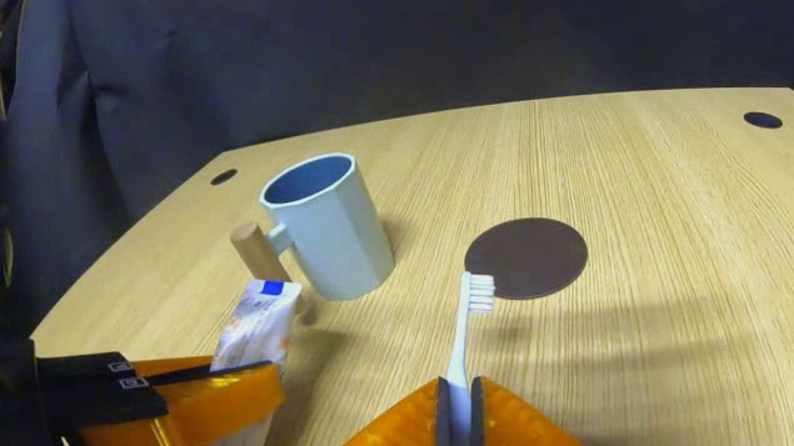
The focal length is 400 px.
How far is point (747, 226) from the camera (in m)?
0.250
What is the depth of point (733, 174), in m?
0.310
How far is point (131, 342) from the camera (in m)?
0.267
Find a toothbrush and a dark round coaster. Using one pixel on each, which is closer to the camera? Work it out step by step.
Toothbrush: pixel (475, 284), depth ≈ 18.2 cm
Dark round coaster: pixel (530, 252), depth ≈ 28.4 cm
Comparison: 18.2 < 28.4
Closer: toothbrush
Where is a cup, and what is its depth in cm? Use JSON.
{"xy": [319, 209], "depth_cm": 23.3}
